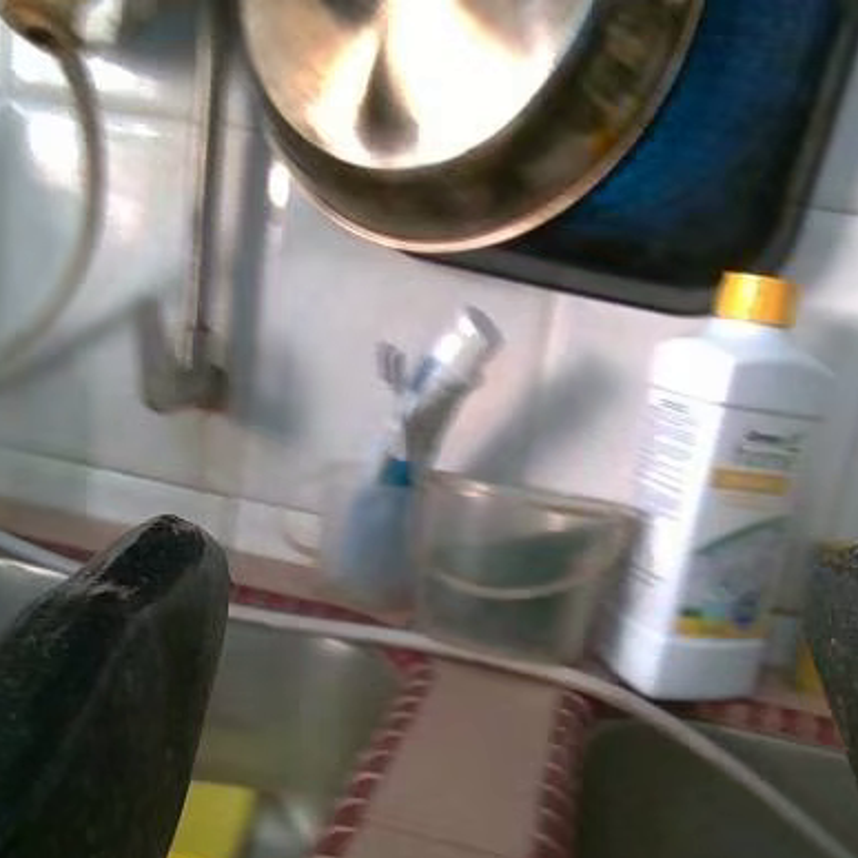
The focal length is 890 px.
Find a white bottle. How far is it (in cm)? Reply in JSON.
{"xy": [734, 389], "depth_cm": 44.2}
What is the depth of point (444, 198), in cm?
48.8
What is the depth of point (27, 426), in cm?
63.4
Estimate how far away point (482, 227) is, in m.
0.496
